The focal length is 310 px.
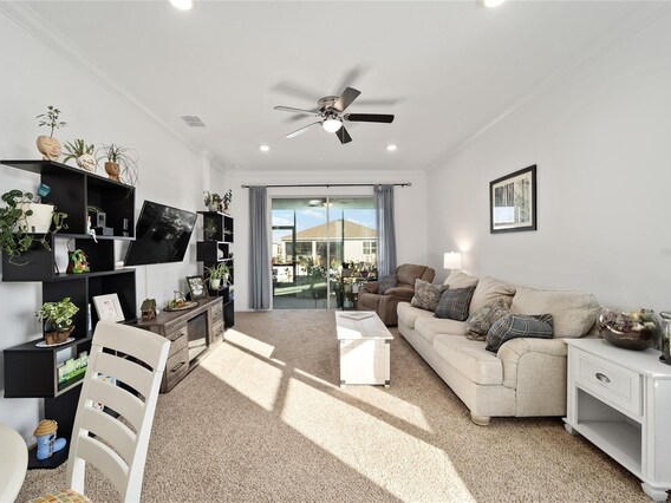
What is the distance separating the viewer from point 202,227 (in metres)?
4.78

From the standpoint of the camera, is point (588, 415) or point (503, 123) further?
point (503, 123)

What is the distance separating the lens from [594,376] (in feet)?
6.54

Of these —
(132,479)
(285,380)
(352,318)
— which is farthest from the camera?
(352,318)

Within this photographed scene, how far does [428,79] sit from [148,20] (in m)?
2.23

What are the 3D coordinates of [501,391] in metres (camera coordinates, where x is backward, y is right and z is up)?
(-2.32, 1.21, -1.03)

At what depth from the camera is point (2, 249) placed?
1.72m

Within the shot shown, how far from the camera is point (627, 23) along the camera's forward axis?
2188mm

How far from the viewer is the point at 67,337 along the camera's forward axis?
6.31 ft

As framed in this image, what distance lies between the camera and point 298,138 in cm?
424

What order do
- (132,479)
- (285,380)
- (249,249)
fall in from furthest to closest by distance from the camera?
(249,249) → (285,380) → (132,479)

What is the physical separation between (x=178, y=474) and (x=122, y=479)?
105 cm

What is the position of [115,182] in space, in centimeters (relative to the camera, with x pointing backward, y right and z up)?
(-228, -167, 52)

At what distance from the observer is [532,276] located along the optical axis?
3.32 metres

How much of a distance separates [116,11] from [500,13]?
2.47 meters

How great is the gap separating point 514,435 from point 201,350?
3.16 m

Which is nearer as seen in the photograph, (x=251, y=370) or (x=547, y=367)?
(x=547, y=367)

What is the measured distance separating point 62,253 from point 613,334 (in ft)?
12.5

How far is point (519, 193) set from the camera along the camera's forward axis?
3521 millimetres

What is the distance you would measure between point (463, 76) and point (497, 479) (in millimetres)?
3031

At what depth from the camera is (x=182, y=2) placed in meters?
1.81

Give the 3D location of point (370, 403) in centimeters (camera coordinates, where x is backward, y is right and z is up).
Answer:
(-264, 29, -129)

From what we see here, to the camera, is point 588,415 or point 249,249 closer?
point 588,415
